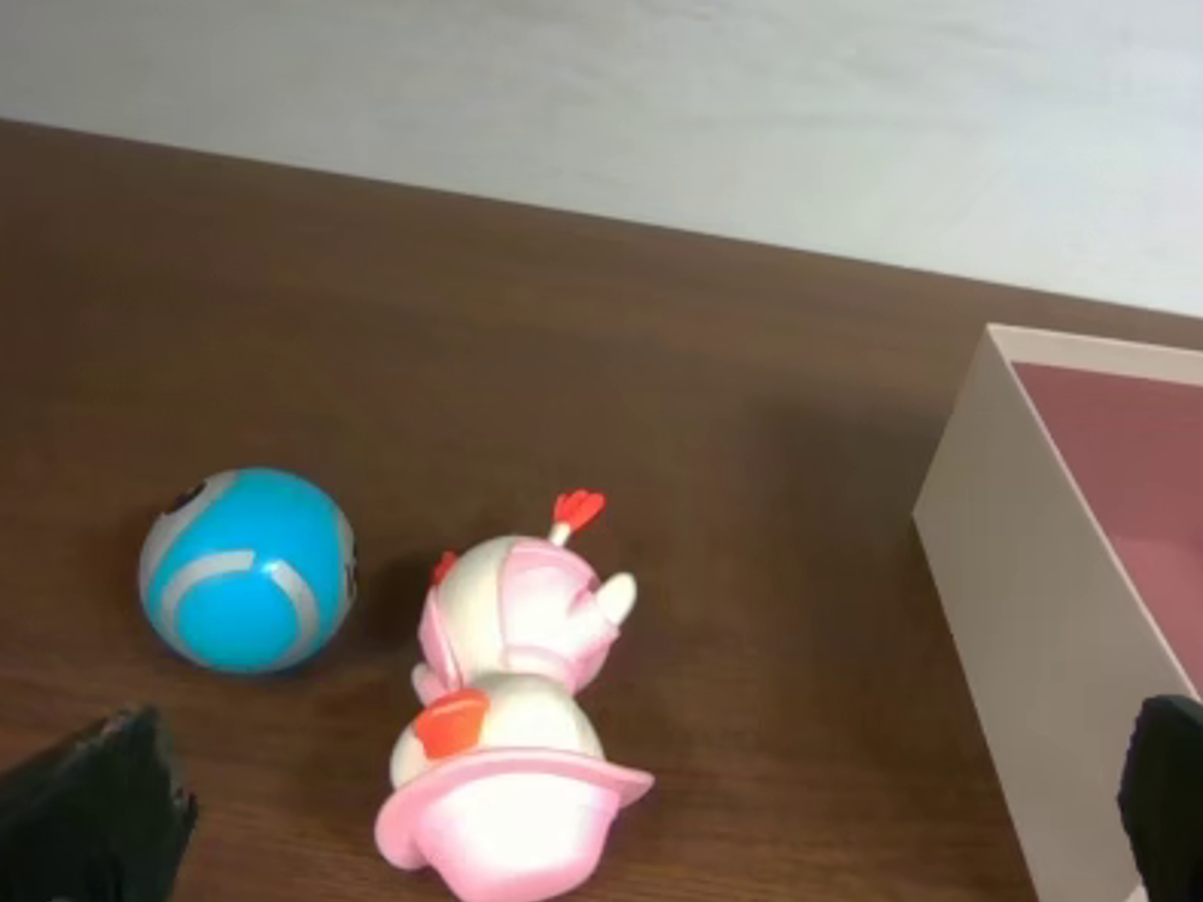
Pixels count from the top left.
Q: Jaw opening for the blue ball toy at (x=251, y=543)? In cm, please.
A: 5.5 cm
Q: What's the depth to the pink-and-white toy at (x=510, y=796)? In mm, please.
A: 228 mm
